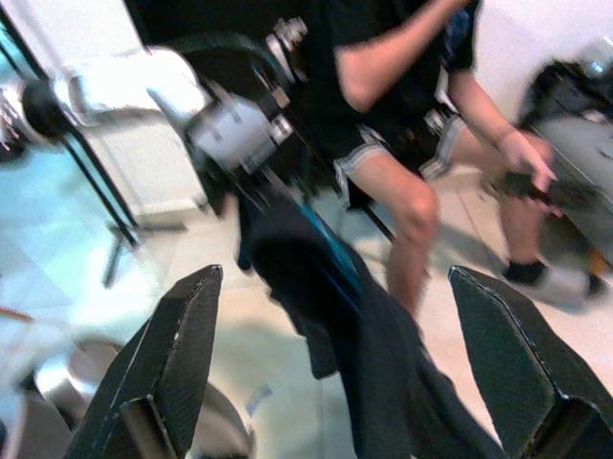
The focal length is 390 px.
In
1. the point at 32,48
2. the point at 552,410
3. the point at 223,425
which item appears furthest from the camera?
the point at 32,48

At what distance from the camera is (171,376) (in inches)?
2.93

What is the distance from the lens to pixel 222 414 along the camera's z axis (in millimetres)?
509

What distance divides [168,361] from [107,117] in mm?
379

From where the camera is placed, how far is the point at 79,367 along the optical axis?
403mm

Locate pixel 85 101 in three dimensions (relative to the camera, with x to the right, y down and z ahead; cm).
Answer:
(-21.4, -11.8, 37.6)

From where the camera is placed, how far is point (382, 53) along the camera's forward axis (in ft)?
2.549

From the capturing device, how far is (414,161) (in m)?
1.018

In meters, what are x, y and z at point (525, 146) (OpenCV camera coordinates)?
(0.472, -0.165, 0.832)

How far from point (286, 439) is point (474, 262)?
0.747m

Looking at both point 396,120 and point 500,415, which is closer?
point 500,415

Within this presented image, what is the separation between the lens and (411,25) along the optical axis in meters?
0.765

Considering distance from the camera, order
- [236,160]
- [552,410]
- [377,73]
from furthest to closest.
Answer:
1. [377,73]
2. [236,160]
3. [552,410]

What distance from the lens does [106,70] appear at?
1.220ft

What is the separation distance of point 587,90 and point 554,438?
1.307m

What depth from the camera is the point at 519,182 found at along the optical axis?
0.809 meters

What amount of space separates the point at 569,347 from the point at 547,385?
15 millimetres

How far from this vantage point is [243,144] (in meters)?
0.340

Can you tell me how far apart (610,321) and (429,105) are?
723 mm

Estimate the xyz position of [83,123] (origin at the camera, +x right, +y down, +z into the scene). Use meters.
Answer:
(-0.224, -0.100, 0.391)

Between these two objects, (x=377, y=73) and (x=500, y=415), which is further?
(x=377, y=73)

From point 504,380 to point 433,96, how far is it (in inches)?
39.16

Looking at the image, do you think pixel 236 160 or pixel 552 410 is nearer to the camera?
pixel 552 410
